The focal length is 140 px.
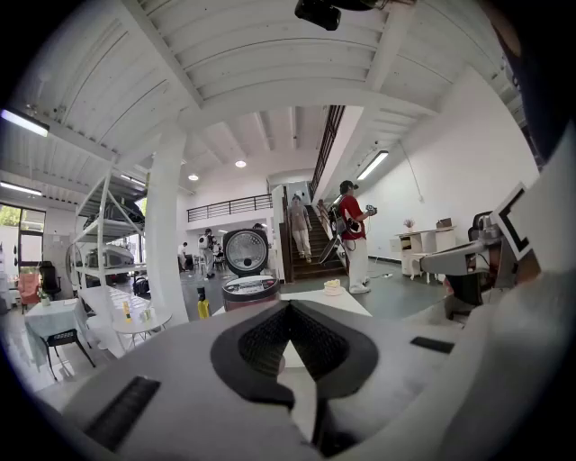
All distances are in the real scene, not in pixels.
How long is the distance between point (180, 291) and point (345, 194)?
2366 mm

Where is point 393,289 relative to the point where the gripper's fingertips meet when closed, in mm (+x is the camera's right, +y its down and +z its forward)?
(1561, 836, 1541)

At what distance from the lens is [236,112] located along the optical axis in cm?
121.8

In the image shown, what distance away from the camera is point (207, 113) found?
1.15 m

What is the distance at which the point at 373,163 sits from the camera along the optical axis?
2418 mm

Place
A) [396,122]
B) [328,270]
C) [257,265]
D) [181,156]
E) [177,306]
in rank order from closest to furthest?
[257,265]
[177,306]
[181,156]
[396,122]
[328,270]

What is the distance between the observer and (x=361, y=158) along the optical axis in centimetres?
279.4

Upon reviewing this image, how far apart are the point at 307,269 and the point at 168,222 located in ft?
9.16

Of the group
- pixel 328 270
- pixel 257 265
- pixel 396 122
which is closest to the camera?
pixel 257 265

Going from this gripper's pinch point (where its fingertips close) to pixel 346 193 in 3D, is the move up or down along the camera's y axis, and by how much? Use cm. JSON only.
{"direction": "up", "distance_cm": 59.0}

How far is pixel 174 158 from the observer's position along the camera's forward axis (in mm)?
1182

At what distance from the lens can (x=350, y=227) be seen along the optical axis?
1737 millimetres

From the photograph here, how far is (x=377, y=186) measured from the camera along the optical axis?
3268 mm

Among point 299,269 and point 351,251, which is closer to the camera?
point 351,251

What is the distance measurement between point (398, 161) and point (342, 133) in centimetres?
144.1

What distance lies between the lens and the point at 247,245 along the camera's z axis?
0.79 metres

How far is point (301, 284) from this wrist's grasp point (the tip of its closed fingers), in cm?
275.6

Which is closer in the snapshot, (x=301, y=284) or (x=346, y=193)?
(x=346, y=193)

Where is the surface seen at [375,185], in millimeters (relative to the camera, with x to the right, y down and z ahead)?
(2422, -1279, 3330)

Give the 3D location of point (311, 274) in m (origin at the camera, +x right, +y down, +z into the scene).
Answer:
(0.509, 0.992, 2.969)

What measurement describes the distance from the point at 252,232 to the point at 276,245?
7.037 feet

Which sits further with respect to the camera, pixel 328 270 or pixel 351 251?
pixel 328 270

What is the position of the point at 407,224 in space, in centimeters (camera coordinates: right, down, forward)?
(223.7, -11.1, 210.0)

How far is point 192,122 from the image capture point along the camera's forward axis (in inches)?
46.67

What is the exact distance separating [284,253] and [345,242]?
1388 millimetres

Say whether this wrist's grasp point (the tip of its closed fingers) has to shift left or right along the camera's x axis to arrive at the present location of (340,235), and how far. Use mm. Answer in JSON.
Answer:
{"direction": "right", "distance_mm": 716}

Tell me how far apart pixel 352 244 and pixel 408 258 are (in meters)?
1.31
